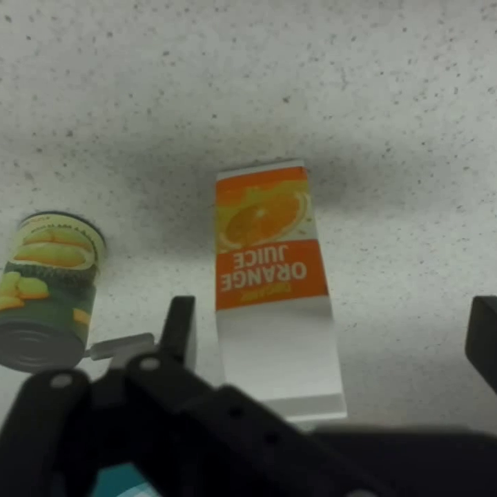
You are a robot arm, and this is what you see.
As for the yellow-green can and the boxy orange juice carton, the farther away is the yellow-green can.
The true width of the yellow-green can is four centimetres.
The true length of the yellow-green can, not its pixel size, is seven centimetres.
The actual distance between the boxy orange juice carton at (277,335) and the yellow-green can at (34,328) is close to ten centimetres.
